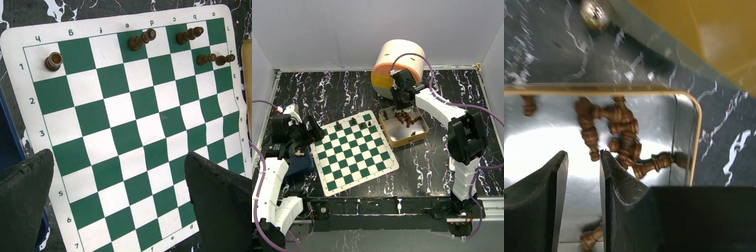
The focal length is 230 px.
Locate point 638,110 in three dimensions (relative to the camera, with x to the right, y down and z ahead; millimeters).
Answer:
(7, -15, 231)

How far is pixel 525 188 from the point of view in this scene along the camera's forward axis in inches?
3.10

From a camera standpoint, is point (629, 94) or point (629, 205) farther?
point (629, 94)

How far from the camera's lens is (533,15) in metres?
0.196

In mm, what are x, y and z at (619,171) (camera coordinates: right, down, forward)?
(-5, 21, 103)

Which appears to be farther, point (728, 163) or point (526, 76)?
point (728, 163)

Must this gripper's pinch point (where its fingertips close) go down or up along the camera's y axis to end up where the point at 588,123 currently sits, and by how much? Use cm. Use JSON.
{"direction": "up", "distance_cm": 2.1}

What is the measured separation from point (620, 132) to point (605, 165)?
11.0 centimetres

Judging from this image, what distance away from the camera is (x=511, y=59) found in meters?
0.201

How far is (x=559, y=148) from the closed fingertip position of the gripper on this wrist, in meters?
0.092

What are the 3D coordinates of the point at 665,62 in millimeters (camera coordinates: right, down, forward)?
(33, -62, 228)

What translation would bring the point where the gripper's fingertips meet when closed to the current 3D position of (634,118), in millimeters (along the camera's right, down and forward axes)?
(34, -26, 74)

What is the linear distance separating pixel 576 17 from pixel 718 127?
7.10 inches

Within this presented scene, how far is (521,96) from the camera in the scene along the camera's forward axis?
8.15 inches

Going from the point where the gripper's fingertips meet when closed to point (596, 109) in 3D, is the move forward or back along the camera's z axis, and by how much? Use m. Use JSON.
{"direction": "forward", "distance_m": 0.059}

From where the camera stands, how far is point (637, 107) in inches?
9.08

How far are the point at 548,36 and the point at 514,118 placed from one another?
8.6 cm

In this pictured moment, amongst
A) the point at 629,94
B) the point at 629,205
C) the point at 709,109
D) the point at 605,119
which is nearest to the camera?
the point at 629,205

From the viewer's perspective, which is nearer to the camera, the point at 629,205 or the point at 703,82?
the point at 629,205

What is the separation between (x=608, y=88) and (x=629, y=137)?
0.050 metres

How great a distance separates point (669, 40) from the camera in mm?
138

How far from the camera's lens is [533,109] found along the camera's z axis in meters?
0.203

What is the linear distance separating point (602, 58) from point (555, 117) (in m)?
0.074

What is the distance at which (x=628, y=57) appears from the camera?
0.220 metres

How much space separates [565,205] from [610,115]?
0.385 ft

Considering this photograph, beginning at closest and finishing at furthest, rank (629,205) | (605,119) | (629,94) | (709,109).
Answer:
(629,205), (629,94), (605,119), (709,109)

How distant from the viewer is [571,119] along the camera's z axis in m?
0.222
